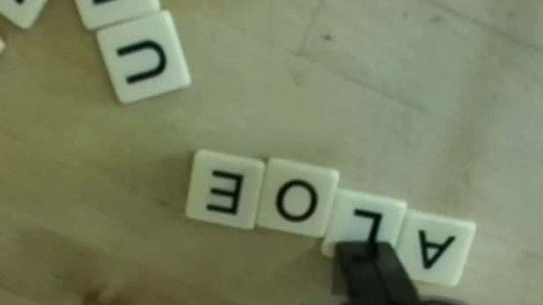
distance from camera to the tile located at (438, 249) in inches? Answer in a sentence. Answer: From the lens, the tile located at (438, 249) is about 6.8 in away.
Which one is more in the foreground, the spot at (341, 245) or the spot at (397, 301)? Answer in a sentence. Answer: In the comparison between the spot at (341, 245) and the spot at (397, 301), the closer to the camera is the spot at (397, 301).
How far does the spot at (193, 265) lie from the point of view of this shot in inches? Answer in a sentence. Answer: In camera coordinates, the spot at (193, 265) has a depth of 7.0 in.
